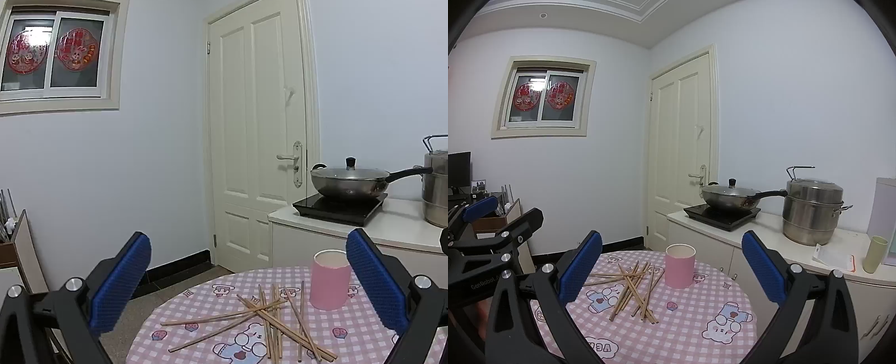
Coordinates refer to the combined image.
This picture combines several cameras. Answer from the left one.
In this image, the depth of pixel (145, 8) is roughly 5 ft.
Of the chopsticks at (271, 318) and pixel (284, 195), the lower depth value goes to the chopsticks at (271, 318).
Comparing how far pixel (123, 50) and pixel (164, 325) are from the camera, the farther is pixel (123, 50).
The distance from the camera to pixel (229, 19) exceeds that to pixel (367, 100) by 2 ft.
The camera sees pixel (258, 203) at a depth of 5 ft.
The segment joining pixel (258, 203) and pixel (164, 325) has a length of 4 ft.
